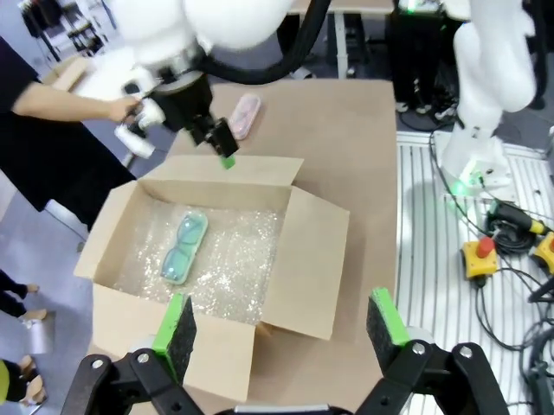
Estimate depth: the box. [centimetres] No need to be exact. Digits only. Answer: 50
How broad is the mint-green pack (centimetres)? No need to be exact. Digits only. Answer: 5
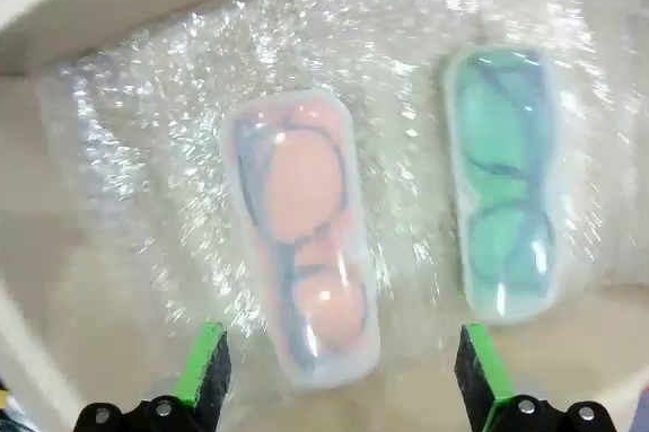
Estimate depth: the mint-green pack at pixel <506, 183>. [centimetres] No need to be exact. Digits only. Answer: 20
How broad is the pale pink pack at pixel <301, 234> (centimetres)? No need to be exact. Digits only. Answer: 7
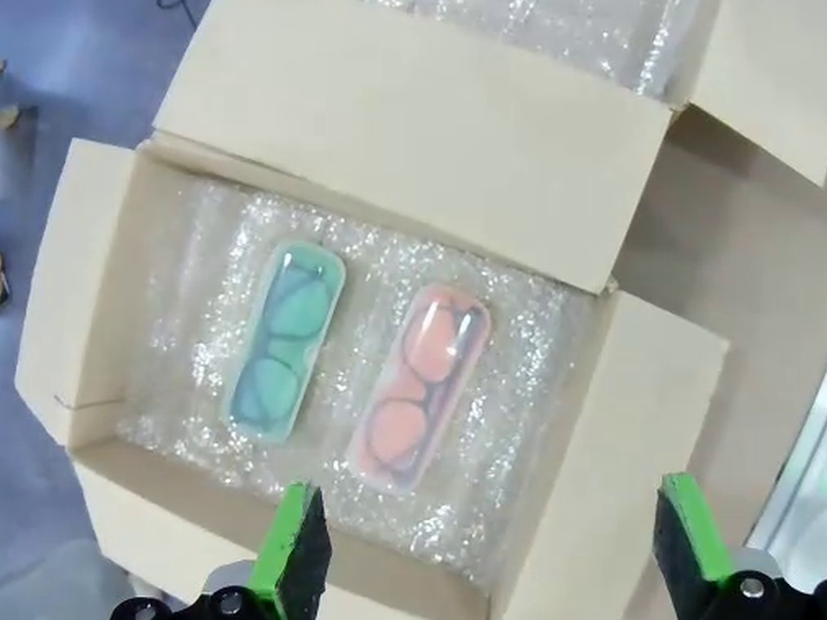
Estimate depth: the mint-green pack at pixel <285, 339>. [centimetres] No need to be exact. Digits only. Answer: 46
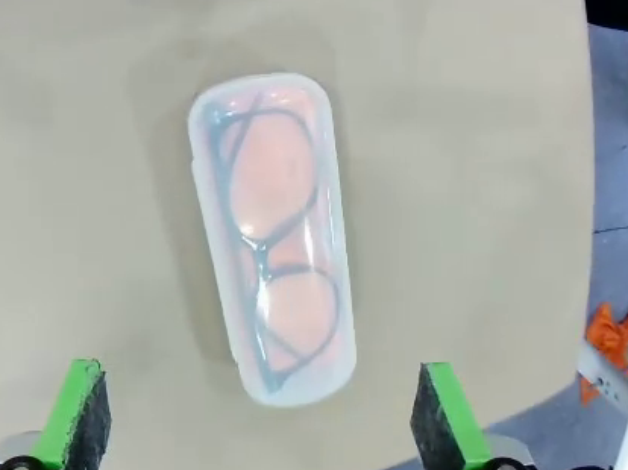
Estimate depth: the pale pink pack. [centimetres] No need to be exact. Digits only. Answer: 27
